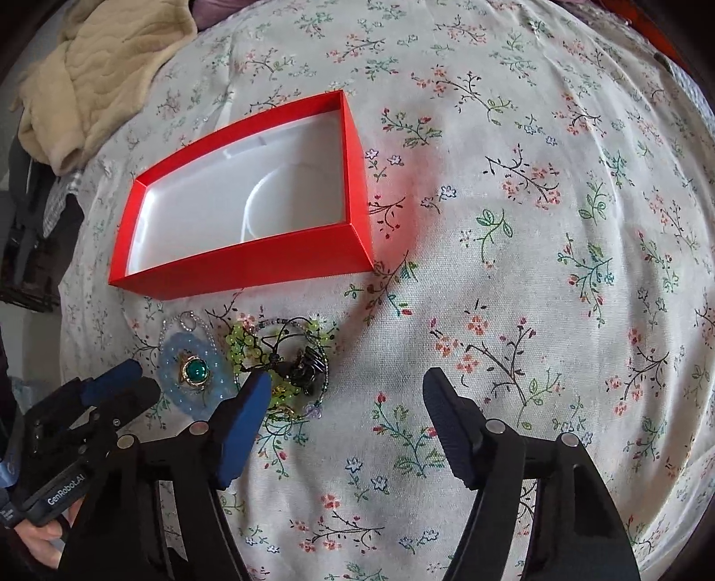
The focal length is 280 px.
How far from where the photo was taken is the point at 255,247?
0.381 feet

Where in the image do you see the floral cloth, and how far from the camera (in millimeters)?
(536, 267), 127 millimeters

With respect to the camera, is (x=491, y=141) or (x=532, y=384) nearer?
(x=532, y=384)

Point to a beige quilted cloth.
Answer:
(98, 75)

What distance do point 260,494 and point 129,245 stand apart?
0.672 ft

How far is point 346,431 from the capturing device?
0.144 m

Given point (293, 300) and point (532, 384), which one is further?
point (293, 300)

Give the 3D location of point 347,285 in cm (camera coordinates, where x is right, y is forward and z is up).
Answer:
(-0.2, 15.8, 0.9)

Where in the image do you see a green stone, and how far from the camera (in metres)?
[196, 372], 0.172 metres

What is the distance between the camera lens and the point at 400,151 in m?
0.165

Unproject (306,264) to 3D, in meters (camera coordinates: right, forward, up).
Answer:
(-0.022, 0.140, 0.019)

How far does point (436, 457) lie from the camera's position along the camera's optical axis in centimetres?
12.5

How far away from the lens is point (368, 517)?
0.127 metres

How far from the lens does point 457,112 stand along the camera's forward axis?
0.154 metres

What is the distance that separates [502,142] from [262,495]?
11.31 inches

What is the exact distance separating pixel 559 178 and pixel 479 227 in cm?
7.8

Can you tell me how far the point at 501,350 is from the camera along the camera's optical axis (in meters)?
0.127

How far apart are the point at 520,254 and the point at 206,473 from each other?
0.551 ft

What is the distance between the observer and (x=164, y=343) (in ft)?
0.615

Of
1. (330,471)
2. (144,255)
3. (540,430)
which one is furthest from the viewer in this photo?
(144,255)
